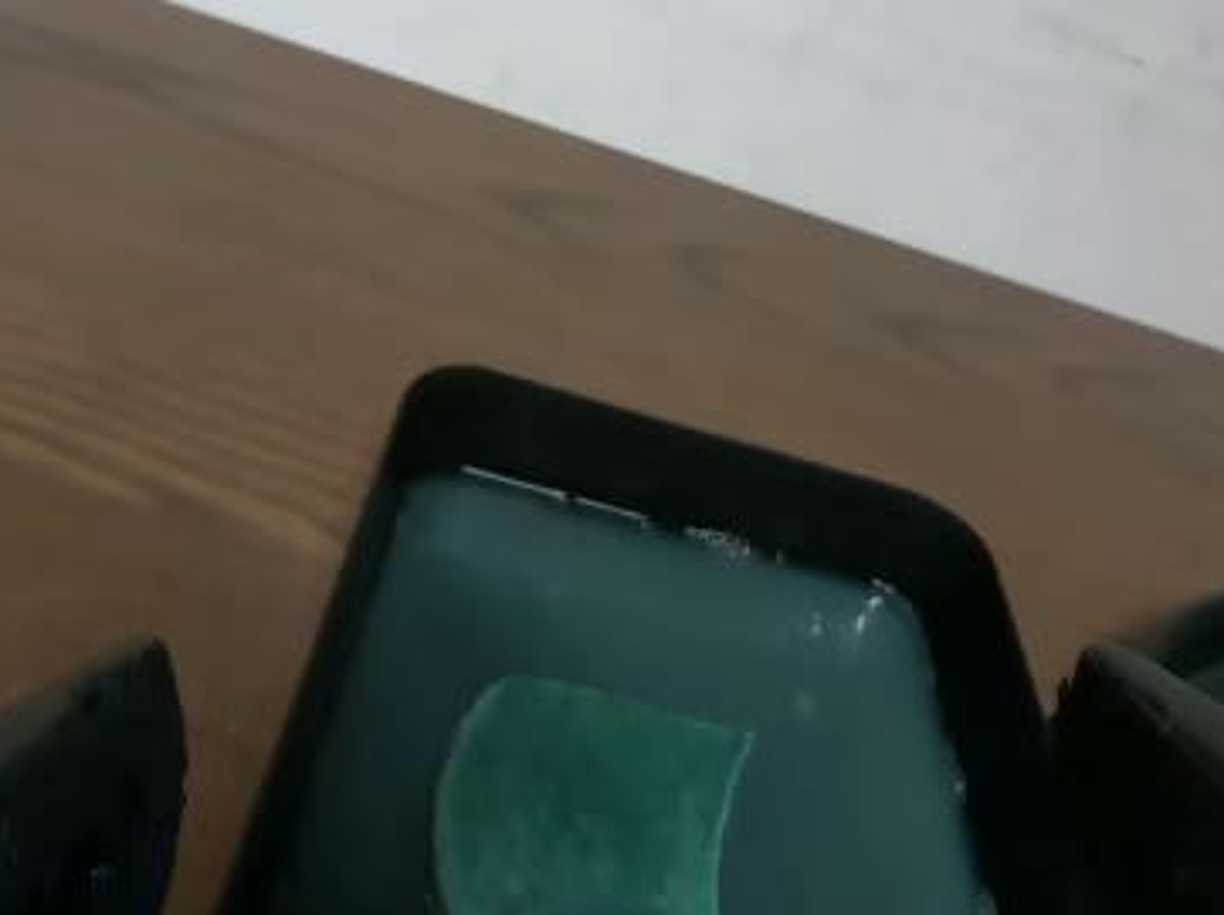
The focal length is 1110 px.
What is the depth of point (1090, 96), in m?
0.583
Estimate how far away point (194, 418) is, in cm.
33.9
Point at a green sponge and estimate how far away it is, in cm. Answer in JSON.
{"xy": [588, 781], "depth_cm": 24.3}
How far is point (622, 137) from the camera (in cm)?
60.9
